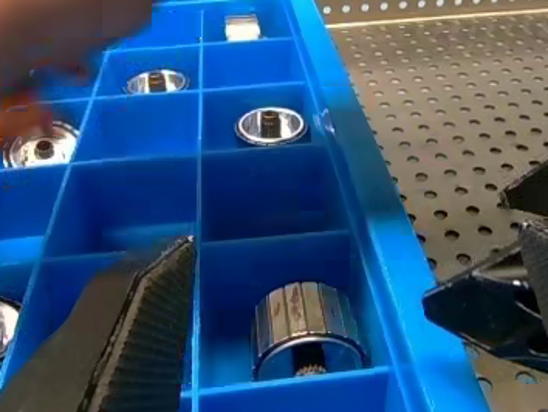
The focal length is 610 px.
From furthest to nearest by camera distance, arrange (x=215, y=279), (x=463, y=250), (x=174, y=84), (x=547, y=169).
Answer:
(x=174, y=84), (x=463, y=250), (x=215, y=279), (x=547, y=169)

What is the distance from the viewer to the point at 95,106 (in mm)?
275

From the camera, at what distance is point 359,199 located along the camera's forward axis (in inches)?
7.42

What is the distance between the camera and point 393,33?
0.445 metres

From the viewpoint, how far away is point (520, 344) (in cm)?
11.3

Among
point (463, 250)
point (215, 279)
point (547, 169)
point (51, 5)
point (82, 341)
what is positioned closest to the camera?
point (82, 341)

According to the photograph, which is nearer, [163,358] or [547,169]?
[163,358]

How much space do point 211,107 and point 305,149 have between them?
66 mm

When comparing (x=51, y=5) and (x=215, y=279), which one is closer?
(x=51, y=5)

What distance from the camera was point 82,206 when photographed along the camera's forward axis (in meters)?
0.237

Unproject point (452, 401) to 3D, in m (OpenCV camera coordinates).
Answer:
(0.038, 0.041, 0.128)

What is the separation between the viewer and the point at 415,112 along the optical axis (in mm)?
354

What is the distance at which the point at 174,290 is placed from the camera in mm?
96

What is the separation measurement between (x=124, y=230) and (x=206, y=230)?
0.110ft

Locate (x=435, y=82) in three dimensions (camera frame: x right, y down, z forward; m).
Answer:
(0.105, -0.080, 0.382)

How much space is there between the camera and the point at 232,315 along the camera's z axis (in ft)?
0.690

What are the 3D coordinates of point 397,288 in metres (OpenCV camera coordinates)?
(0.032, 0.021, 0.156)

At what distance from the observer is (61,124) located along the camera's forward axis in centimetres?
26.9

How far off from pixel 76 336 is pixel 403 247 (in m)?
0.114

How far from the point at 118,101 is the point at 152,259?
7.90 inches

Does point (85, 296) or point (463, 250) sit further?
point (463, 250)
